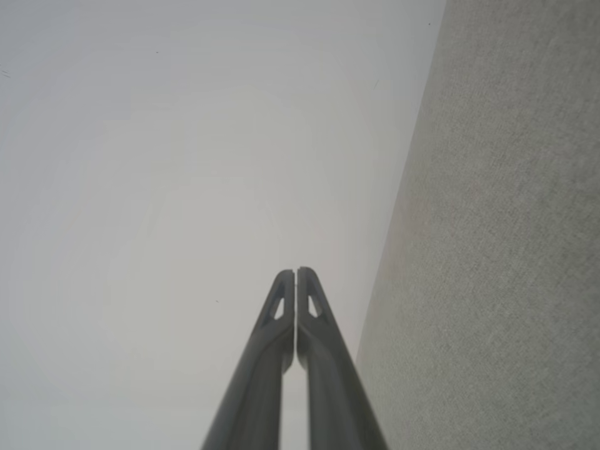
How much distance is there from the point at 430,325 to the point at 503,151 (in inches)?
6.34

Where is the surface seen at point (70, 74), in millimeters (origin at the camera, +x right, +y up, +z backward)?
(-321, 211, -415)

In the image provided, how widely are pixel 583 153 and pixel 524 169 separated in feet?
0.115

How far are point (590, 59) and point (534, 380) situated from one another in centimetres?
16.2

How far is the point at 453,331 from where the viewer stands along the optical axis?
24.3 cm

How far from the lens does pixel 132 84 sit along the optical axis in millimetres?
432

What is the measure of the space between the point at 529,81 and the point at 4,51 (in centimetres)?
59.3

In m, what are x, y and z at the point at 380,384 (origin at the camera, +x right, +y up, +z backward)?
(0.110, -0.219, -0.426)

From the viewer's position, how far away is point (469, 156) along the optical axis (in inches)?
9.22

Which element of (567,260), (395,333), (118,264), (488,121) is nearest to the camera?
(567,260)

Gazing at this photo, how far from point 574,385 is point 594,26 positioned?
166 mm

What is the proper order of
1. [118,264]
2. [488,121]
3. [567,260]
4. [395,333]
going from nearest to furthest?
1. [567,260]
2. [488,121]
3. [395,333]
4. [118,264]

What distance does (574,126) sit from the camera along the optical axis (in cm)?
14.8

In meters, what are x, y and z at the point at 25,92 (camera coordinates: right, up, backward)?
(-0.391, 0.189, -0.418)

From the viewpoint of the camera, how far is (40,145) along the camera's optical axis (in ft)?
1.484

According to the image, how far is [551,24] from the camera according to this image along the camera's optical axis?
0.530 ft

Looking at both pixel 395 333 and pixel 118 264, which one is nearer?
pixel 395 333

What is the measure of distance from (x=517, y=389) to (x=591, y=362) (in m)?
0.054

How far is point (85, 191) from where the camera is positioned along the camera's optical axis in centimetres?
49.1

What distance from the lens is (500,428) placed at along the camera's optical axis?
0.190 metres

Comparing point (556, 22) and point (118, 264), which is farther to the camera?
point (118, 264)

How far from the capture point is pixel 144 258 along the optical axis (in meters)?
0.555

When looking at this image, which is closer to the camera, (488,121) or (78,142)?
(488,121)
